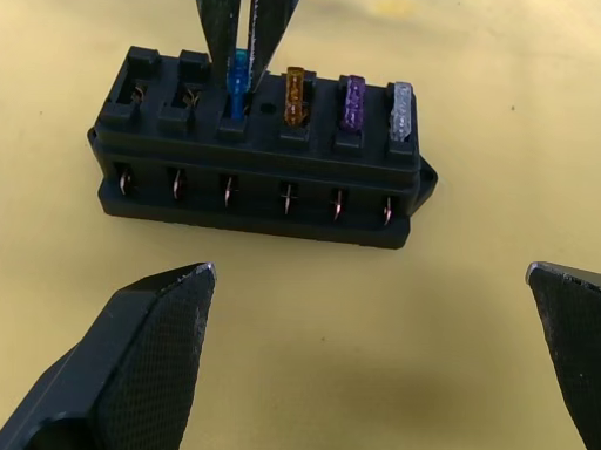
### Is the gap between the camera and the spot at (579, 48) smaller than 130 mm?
no

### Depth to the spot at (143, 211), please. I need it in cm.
approximately 14.2 cm

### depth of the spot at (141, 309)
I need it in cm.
approximately 7.0 cm

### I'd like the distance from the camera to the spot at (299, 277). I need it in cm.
approximately 14.3 cm

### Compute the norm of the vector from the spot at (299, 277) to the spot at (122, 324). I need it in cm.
approximately 8.0 cm

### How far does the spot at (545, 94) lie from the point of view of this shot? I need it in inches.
approximately 7.8 in

